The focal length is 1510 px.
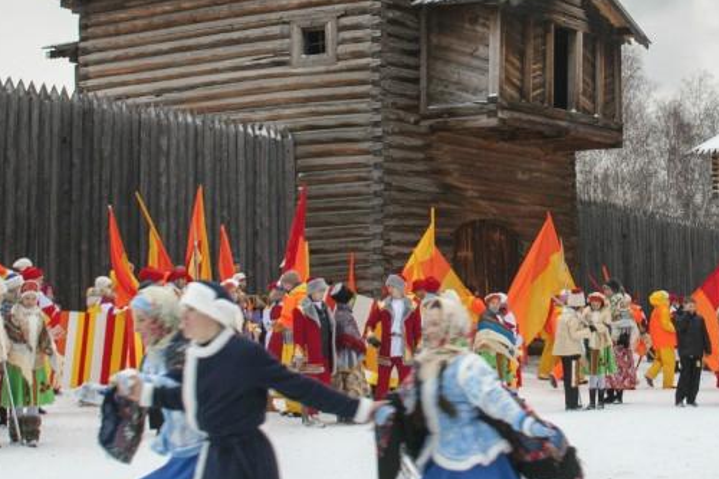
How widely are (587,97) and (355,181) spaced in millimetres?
5167

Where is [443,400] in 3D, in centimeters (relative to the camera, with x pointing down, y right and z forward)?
(68, 36, 640)

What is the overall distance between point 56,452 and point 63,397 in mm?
6661

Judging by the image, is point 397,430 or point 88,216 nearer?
point 397,430

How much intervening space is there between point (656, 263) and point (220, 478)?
28.7m

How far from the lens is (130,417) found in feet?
23.0

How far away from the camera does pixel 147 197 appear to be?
866 inches

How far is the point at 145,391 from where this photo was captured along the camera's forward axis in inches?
264

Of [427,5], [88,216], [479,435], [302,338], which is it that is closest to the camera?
[479,435]

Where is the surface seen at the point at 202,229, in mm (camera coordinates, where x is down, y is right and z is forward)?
(-144, -2032, 20113)

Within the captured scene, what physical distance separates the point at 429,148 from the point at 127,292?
8344 mm

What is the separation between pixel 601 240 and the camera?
31.8 metres

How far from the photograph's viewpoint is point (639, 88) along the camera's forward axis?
192 ft

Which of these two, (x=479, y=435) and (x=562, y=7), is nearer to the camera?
(x=479, y=435)

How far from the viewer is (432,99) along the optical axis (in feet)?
82.1

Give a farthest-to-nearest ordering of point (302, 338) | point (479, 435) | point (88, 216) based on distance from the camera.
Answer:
1. point (88, 216)
2. point (302, 338)
3. point (479, 435)

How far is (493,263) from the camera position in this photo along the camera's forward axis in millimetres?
27652

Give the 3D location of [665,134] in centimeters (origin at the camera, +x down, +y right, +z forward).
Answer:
(-431, 1264, 6152)

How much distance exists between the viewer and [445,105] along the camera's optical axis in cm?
2482

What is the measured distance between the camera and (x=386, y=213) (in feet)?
79.5

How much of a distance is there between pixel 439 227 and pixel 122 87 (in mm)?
6636

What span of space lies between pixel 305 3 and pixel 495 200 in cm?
482

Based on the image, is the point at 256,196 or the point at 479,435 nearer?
the point at 479,435
